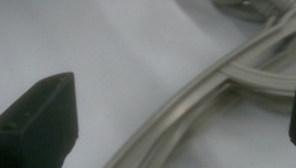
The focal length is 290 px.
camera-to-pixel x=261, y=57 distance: 18 cm
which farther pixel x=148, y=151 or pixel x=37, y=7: pixel x=37, y=7
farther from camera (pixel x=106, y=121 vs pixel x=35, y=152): pixel x=106, y=121
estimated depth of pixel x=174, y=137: 17 cm
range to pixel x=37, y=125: 7 cm
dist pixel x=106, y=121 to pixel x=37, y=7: 10 cm
